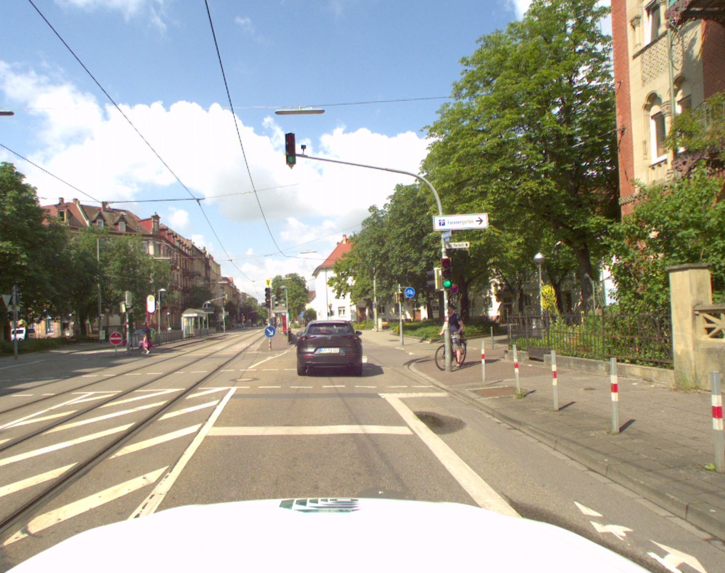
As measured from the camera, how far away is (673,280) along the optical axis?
8.89 m

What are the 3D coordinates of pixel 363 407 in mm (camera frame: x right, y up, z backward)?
(-32, -2046, -8179)

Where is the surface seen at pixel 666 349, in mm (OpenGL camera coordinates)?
(5475, -1167, -9490)

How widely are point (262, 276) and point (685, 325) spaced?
66.5ft

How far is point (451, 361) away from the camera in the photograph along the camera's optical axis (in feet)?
46.1

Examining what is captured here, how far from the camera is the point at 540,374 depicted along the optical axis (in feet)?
37.6

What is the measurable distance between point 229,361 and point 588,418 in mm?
14109

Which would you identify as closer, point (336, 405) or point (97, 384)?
point (336, 405)

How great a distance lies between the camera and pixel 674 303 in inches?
350

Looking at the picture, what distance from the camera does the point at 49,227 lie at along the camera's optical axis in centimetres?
3894

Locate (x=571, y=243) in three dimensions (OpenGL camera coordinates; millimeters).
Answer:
(9185, 1831, -23069)

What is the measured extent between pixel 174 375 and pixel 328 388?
5617 mm

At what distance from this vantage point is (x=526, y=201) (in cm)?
2193

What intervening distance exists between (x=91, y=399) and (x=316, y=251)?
39.2m

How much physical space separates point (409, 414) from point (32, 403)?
7.67 metres

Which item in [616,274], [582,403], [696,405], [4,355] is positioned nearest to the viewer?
[696,405]

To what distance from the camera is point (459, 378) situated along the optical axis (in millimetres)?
11899

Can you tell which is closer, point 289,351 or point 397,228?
point 289,351

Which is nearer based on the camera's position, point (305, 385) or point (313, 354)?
point (305, 385)

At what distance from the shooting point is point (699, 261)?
8.66 m

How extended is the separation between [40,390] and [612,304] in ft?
44.3

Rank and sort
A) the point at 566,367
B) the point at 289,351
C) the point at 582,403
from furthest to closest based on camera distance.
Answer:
the point at 289,351 > the point at 566,367 > the point at 582,403

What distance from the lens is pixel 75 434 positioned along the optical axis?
6133mm
